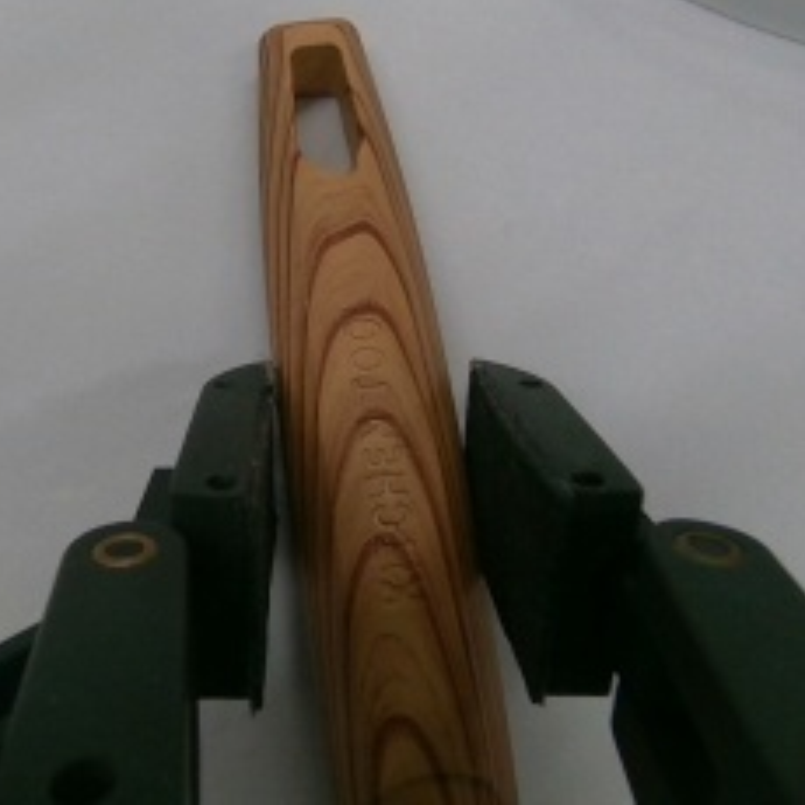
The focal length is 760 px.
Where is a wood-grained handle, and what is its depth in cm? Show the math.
Position in the image: (400, 624)
Edge pixels: (284, 433), (453, 405)
Apparent size = sqrt((453 - 284)^2 + (433 - 405)^2) = 171 px
Real size ≈ 2.0 cm
Distance from the camera = focal length * real size / apparent size = 760 * 2.0 / 171 = 8.9 cm
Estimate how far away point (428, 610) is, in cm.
8.2
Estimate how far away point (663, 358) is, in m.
0.114
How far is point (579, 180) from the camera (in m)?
0.120
